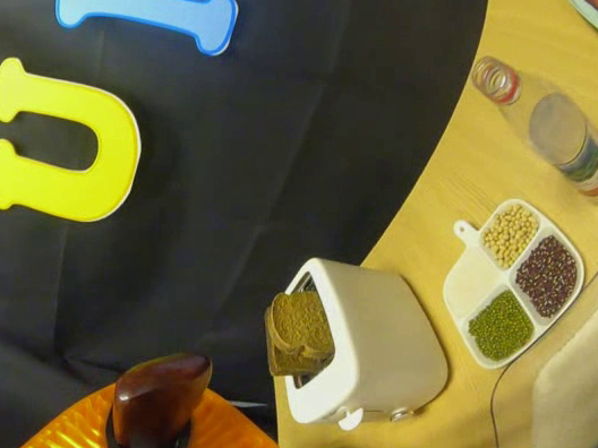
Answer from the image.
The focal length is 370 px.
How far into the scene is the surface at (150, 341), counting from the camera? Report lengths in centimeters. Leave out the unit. 73
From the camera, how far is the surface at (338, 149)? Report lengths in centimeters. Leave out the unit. 57
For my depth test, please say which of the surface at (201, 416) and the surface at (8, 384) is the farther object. surface at (8, 384)
